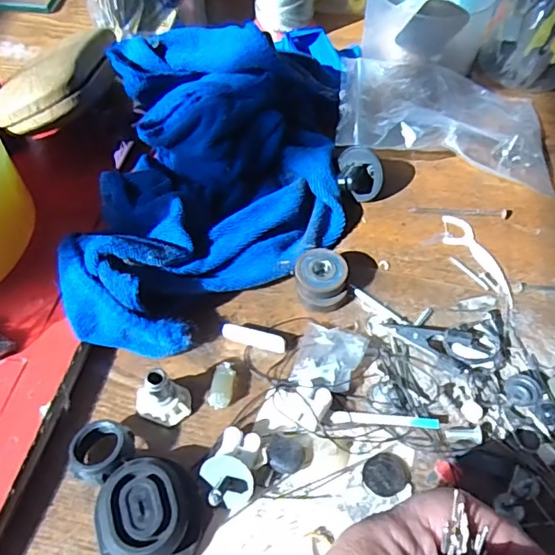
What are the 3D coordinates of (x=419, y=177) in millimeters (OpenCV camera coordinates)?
(99, -70, 373)

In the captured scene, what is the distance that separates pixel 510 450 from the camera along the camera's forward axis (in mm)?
259

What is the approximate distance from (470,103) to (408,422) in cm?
24.4

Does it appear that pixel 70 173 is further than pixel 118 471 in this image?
Yes

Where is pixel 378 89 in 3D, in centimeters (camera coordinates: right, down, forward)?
(7.4, -13.8, 39.3)

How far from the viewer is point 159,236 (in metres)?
0.289

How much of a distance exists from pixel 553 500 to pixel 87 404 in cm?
22.7

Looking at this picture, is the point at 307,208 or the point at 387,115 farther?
the point at 387,115

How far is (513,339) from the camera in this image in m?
0.296

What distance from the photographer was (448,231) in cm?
34.5

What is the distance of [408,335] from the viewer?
0.944ft

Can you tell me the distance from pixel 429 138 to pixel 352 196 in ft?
0.212

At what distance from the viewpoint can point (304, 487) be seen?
250 mm

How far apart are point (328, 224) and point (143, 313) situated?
0.130 metres

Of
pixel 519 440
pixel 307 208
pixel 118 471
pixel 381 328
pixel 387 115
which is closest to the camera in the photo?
pixel 118 471

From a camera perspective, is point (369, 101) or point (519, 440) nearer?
point (519, 440)

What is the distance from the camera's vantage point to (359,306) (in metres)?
0.309

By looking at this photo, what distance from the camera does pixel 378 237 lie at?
34.3 centimetres

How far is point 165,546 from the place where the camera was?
8.62 inches

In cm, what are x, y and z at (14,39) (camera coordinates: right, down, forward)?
(-22.9, -20.7, 46.6)

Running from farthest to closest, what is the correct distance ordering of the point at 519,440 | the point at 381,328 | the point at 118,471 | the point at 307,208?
1. the point at 307,208
2. the point at 381,328
3. the point at 519,440
4. the point at 118,471

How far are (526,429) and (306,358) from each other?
0.375ft

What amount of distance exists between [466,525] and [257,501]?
102mm
